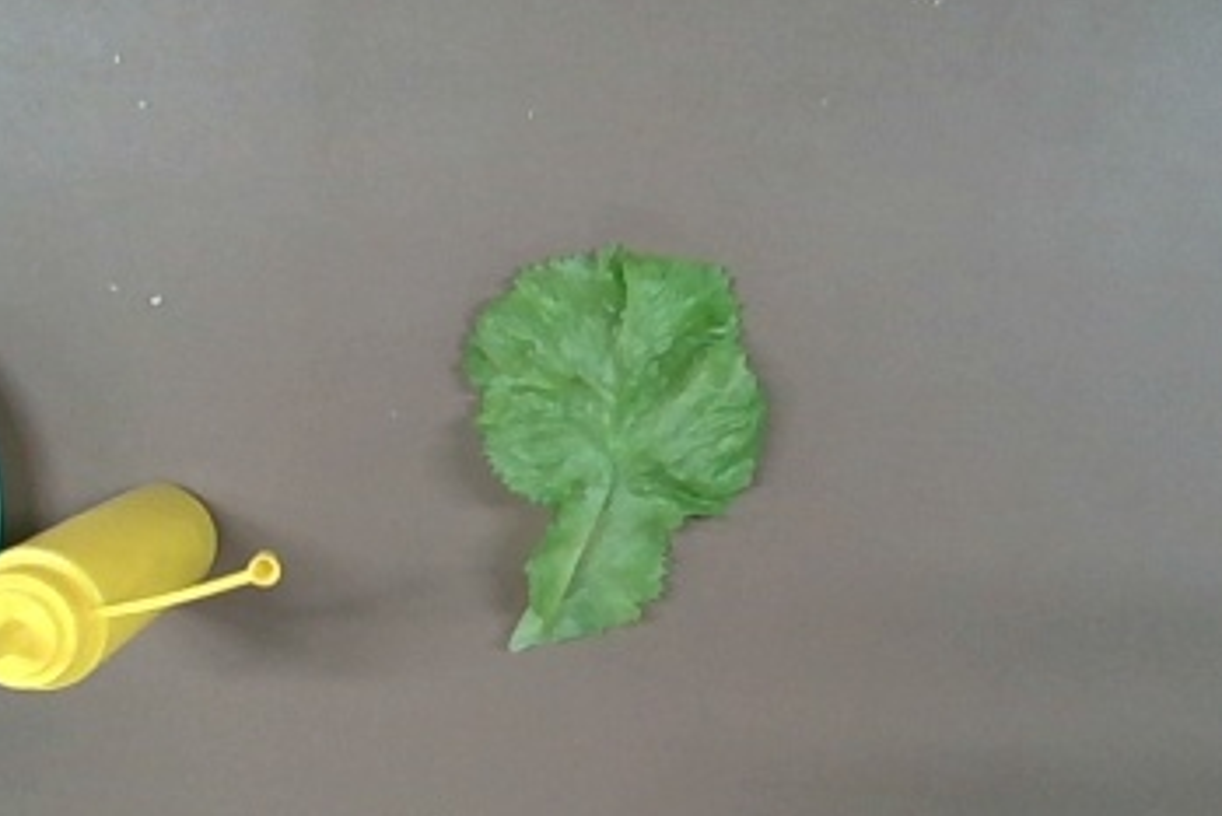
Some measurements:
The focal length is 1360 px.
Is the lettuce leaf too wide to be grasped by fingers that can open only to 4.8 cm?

yes

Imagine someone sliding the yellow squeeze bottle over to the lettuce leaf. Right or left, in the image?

right

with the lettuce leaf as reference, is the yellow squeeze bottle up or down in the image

down

